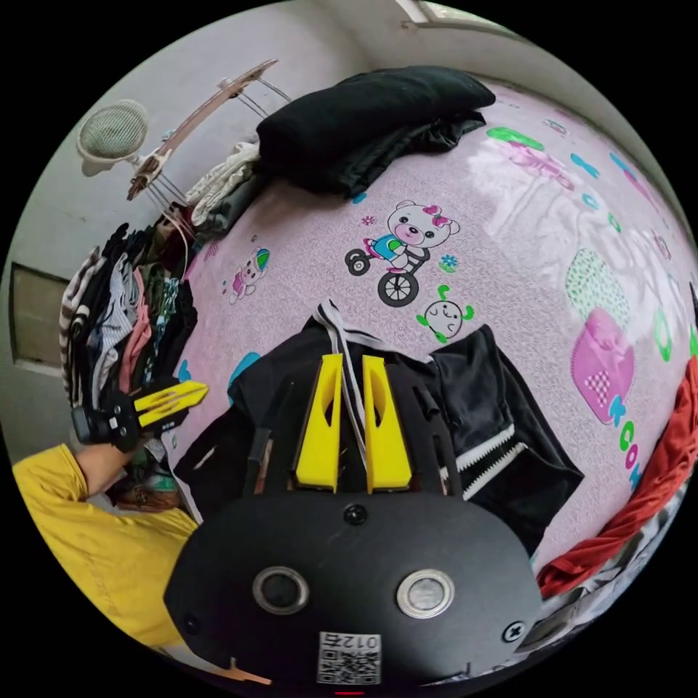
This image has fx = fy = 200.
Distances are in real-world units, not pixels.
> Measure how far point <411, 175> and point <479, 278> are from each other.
Around 233 mm
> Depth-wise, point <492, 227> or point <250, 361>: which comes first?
Point <492, 227>
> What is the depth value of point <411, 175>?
Around 264 mm
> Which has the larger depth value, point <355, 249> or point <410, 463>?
Point <355, 249>
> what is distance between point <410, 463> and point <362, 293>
Around 236 mm
